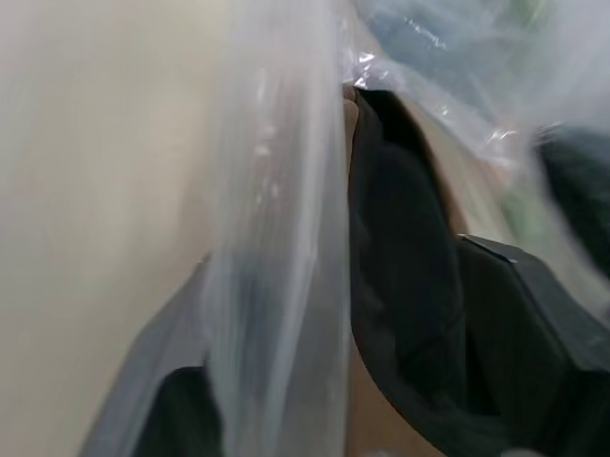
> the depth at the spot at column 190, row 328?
About 6.8 centimeters
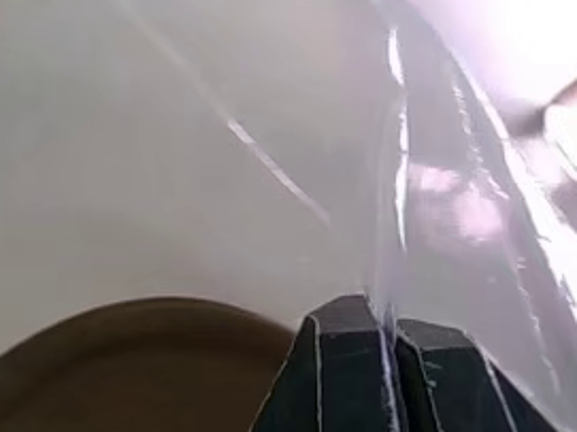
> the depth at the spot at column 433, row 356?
About 8.3 centimeters
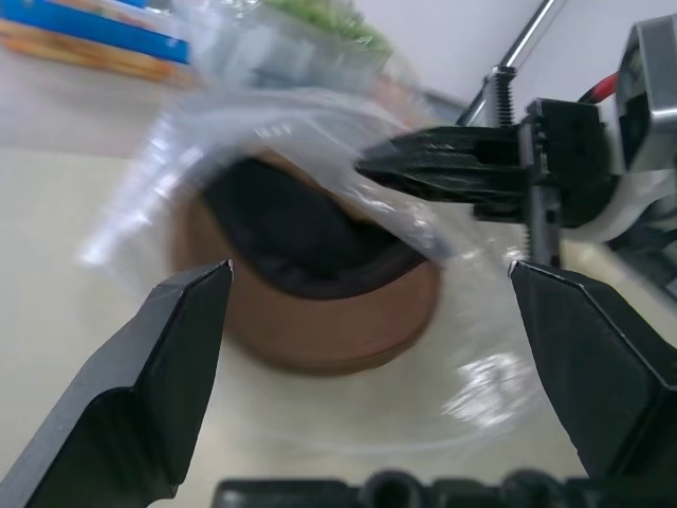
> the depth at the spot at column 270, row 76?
About 41.9 centimeters
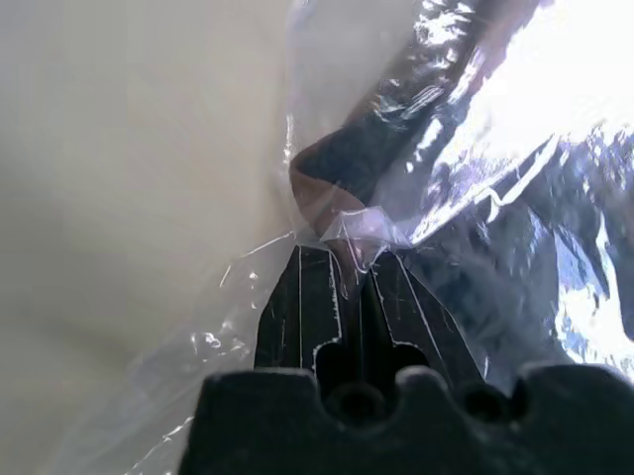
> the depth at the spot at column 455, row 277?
About 10.4 centimeters
